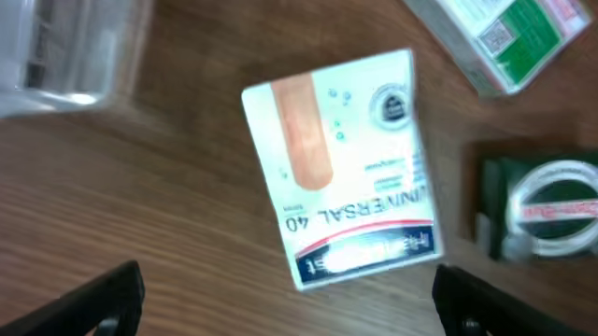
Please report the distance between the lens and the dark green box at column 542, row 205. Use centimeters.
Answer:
16.5 cm.
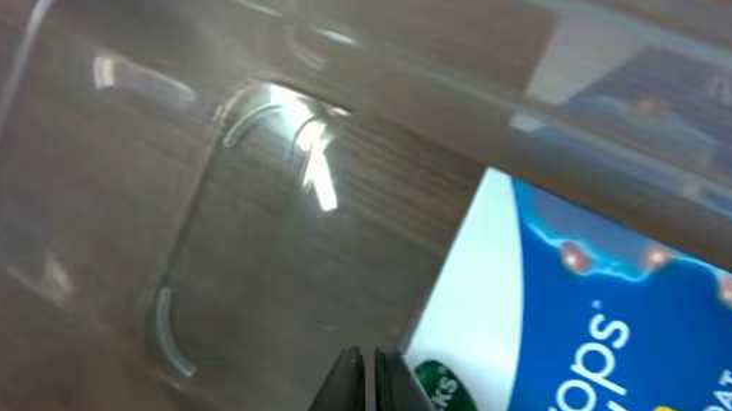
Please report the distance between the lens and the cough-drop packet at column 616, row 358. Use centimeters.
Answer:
9.6 cm.
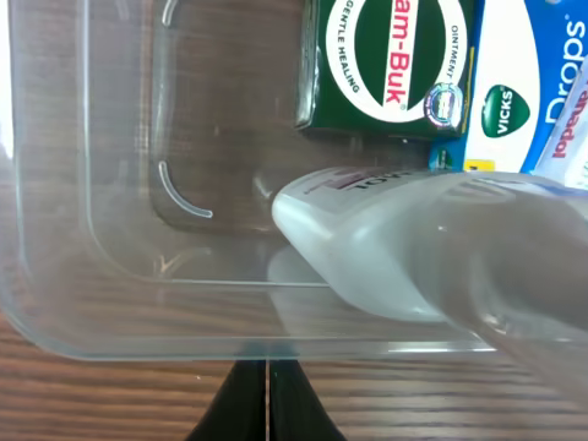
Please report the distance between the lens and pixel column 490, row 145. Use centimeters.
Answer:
15.7 cm.
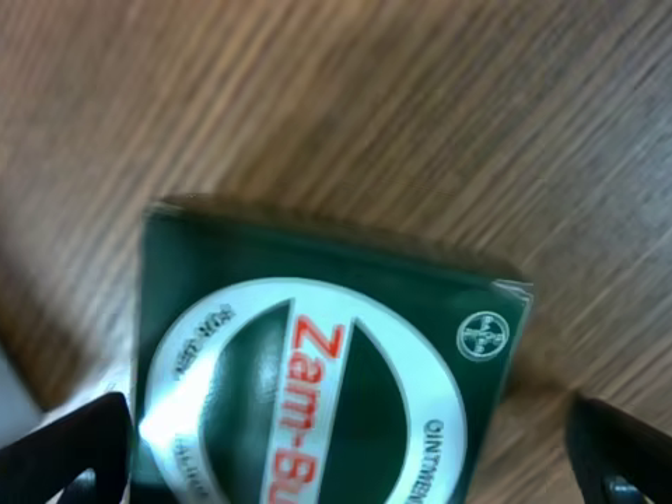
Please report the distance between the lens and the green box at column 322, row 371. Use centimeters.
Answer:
7.3 cm.
